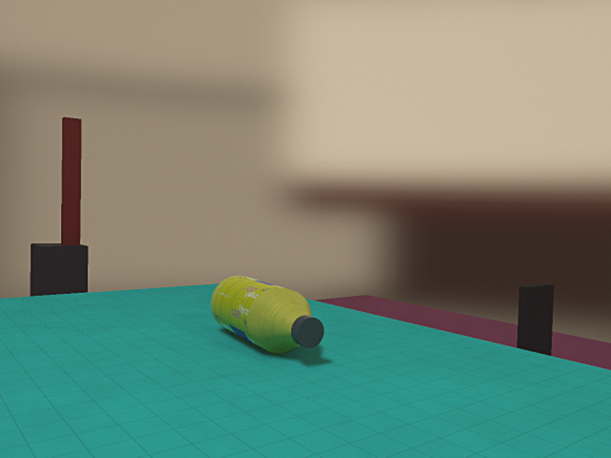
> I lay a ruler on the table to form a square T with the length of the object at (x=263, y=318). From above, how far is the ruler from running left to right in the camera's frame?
30 deg
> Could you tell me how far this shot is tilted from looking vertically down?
88 deg
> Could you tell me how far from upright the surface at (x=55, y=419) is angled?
90 deg
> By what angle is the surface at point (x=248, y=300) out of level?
54 deg
